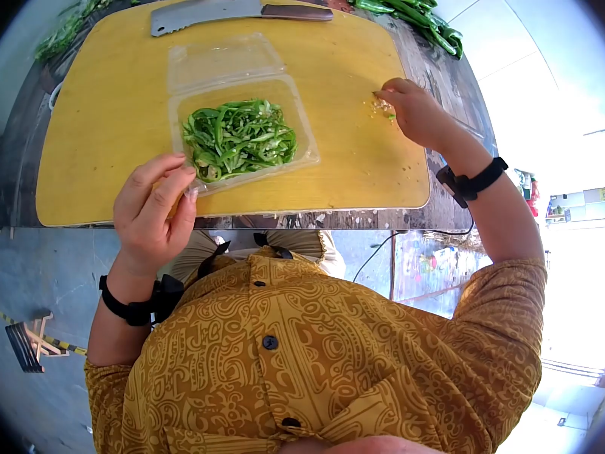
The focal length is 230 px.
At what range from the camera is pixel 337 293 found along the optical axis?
20.7 cm

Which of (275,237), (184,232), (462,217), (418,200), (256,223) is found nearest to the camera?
(184,232)

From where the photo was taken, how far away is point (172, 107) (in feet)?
0.591

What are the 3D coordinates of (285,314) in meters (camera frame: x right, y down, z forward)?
(-0.015, 0.077, 0.195)

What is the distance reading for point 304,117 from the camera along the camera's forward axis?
218 millimetres

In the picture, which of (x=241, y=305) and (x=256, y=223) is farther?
(x=256, y=223)

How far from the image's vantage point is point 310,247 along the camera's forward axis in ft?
1.663

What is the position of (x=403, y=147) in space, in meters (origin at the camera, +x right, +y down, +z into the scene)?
(0.155, -0.122, 0.316)

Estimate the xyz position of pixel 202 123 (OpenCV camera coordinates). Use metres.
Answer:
(-0.106, -0.110, 0.211)

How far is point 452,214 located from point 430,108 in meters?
0.216

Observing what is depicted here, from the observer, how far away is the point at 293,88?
214 mm

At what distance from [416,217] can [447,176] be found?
8.2cm

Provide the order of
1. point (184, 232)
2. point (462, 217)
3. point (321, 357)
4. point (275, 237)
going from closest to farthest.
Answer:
point (321, 357)
point (184, 232)
point (462, 217)
point (275, 237)

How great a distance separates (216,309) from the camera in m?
0.191

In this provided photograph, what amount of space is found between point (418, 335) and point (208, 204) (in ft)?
0.800

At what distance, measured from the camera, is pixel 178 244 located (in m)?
0.194

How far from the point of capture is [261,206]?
9.75 inches

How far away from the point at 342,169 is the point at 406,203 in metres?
0.113

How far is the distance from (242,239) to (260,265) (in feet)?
2.331

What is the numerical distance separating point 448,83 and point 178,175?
23.80 inches

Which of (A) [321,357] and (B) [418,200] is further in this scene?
(B) [418,200]

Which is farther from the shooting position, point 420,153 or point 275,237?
point 275,237

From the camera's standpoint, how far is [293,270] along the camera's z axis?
291 mm
